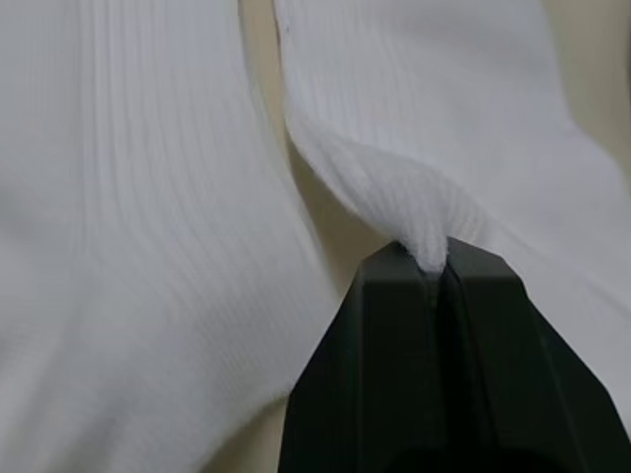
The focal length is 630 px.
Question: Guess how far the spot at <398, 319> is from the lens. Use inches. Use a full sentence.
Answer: In camera coordinates, the spot at <398, 319> has a depth of 2.8 in.

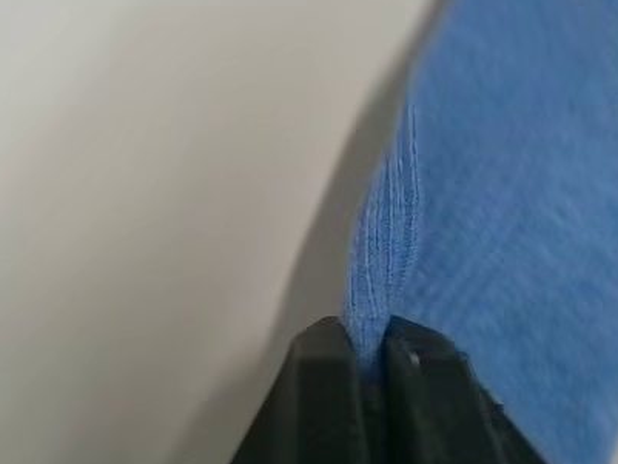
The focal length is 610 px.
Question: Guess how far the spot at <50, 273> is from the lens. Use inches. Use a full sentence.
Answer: In camera coordinates, the spot at <50, 273> has a depth of 5.1 in.

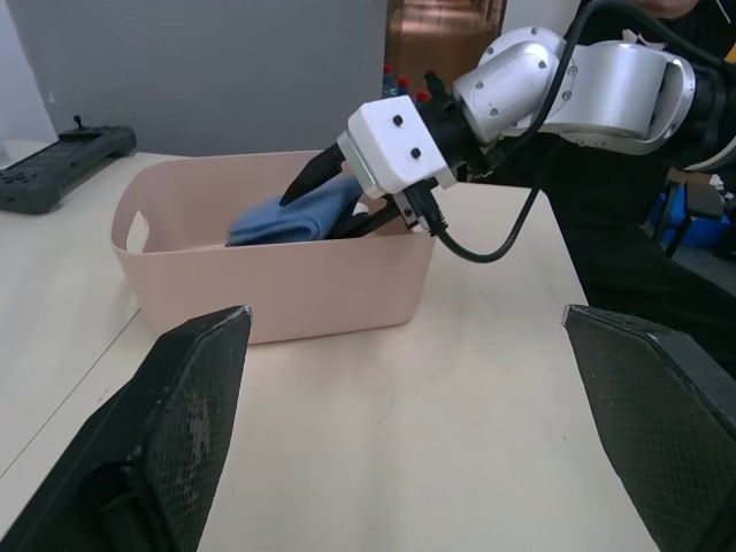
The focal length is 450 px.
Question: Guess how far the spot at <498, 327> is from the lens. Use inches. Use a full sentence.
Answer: In camera coordinates, the spot at <498, 327> has a depth of 15.0 in.

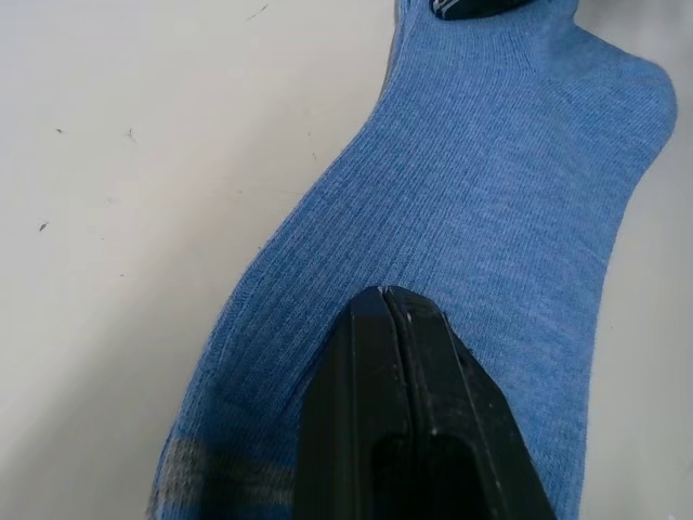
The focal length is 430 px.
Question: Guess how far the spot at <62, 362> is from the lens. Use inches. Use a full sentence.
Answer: In camera coordinates, the spot at <62, 362> has a depth of 3.2 in.

